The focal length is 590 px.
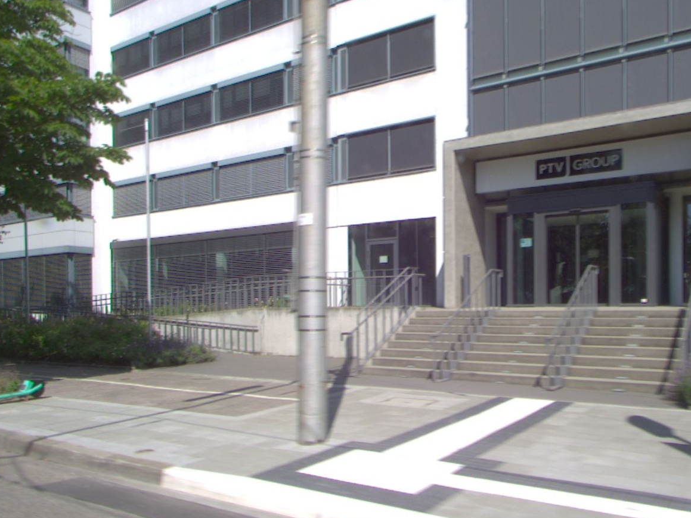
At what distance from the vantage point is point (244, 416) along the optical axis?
792cm

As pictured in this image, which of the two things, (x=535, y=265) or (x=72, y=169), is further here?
(x=535, y=265)

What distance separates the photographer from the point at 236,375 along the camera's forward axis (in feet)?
40.2

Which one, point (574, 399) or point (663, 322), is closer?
point (574, 399)

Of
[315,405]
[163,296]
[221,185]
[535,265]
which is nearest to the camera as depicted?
[315,405]

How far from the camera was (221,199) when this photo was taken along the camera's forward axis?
25.1m

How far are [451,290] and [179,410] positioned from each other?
8.49 meters

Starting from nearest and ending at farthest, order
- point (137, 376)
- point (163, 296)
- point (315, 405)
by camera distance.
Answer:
1. point (315, 405)
2. point (137, 376)
3. point (163, 296)

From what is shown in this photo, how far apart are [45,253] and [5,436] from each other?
24.7 meters

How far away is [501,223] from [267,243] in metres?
9.16

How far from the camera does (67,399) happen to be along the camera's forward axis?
1009 cm

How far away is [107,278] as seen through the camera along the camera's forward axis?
29602 mm

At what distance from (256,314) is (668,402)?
12.0 m

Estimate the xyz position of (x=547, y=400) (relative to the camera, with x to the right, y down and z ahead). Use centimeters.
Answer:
(299, 200, 829)

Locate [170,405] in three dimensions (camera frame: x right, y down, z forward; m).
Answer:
(-2.63, 2.16, 9.08)

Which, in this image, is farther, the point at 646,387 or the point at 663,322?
the point at 663,322

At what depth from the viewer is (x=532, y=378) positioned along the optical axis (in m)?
9.76

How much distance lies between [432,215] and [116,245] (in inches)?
666

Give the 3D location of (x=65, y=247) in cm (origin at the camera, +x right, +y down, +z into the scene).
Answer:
(-1278, -44, 2853)

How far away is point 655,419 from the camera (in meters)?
6.69

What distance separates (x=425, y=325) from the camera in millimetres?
13044

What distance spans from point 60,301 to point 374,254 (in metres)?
16.0

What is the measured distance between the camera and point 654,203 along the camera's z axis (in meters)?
13.3
